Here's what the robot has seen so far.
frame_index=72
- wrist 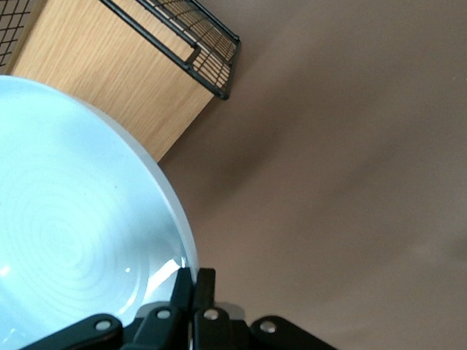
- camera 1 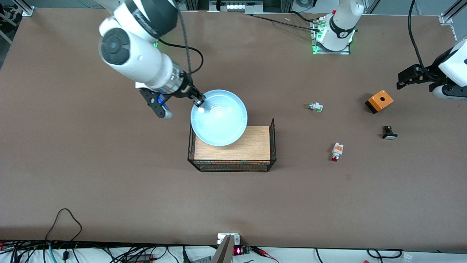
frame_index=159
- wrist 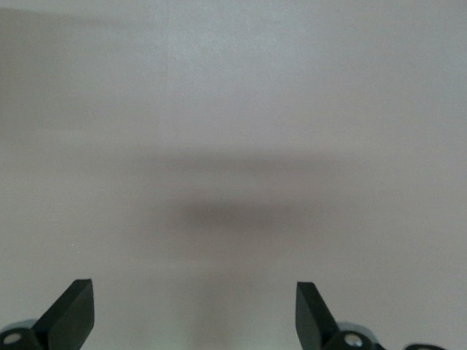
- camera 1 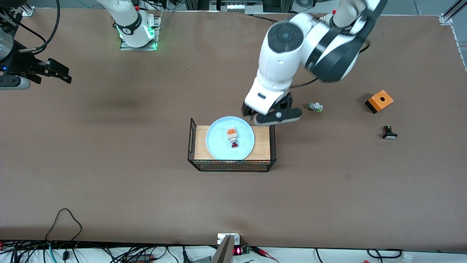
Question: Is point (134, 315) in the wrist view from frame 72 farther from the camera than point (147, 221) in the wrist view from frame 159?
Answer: No

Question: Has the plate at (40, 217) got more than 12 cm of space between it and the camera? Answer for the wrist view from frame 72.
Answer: Yes

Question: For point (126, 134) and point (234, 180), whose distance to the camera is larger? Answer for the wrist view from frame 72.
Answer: Point (234, 180)

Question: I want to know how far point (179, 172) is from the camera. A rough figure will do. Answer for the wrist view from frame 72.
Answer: 51 cm

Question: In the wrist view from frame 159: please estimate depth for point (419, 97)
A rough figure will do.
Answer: 53 cm

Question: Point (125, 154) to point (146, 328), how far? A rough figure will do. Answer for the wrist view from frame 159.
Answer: 32 cm

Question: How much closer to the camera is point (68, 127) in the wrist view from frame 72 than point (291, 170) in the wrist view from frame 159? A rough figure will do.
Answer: 40 cm

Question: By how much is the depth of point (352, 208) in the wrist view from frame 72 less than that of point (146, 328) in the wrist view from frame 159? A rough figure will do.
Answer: 10 cm

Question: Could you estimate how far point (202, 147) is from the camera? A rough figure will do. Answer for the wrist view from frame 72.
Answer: 49 cm

